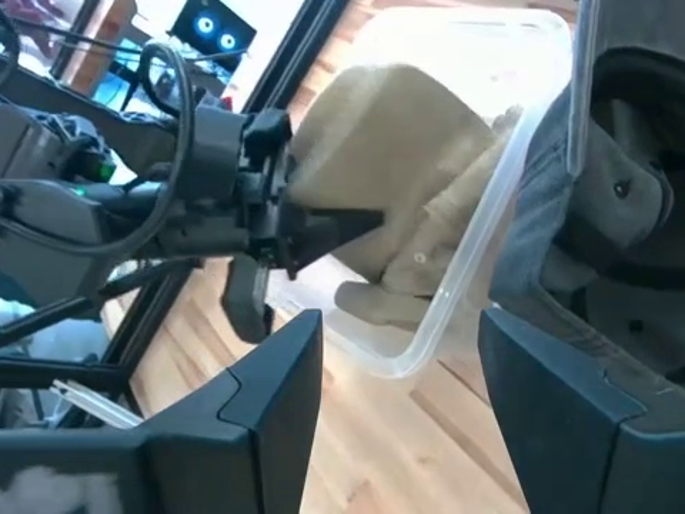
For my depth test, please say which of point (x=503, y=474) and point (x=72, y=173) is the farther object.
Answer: point (x=503, y=474)
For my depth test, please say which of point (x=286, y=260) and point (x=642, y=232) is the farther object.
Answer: point (x=286, y=260)
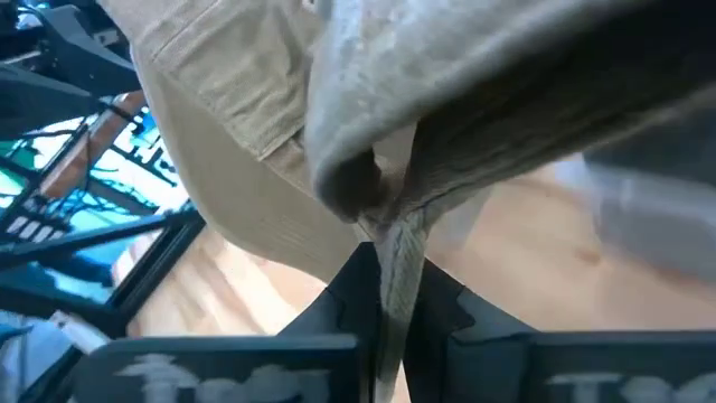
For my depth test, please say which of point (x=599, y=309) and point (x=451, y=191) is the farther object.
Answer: point (x=599, y=309)
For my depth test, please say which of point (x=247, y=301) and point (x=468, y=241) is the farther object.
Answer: point (x=247, y=301)
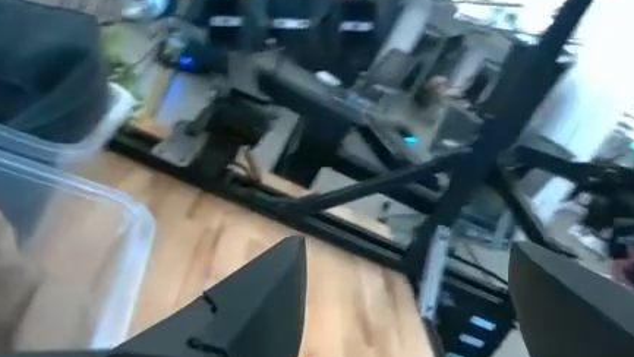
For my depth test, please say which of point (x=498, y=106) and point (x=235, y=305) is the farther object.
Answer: point (x=498, y=106)
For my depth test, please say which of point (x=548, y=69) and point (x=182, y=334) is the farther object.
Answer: point (x=548, y=69)
